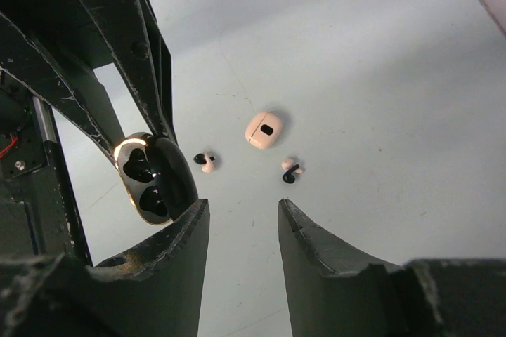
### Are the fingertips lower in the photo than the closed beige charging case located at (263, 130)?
Yep.

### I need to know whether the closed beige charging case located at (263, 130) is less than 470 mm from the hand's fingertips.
Yep.

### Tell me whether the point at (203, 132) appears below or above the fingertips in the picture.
Above.

